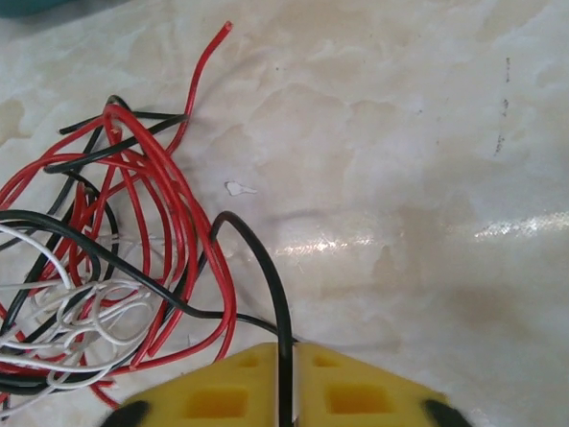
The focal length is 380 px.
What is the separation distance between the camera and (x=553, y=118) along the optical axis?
14.4 centimetres

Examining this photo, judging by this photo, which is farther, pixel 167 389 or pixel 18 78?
pixel 18 78

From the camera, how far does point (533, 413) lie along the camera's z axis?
14.1cm

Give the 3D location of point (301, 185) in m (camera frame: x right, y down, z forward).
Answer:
(0.008, -0.013, 0.172)

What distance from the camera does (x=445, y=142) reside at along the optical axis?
0.155m

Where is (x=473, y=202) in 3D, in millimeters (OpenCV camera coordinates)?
(76, -4, 151)

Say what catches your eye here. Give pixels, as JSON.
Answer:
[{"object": "black cable", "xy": [277, 285]}]

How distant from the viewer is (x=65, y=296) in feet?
0.511

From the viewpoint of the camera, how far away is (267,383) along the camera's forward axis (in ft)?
0.228

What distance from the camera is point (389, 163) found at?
161 mm

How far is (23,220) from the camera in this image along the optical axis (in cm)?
14.7

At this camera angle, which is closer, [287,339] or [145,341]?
[287,339]

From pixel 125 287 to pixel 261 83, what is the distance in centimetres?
11.4

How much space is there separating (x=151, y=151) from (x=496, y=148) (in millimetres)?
135

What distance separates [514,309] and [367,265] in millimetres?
59

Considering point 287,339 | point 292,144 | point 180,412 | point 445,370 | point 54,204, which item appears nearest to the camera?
point 180,412

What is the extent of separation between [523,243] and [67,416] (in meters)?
0.243

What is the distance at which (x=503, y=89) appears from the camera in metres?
0.149
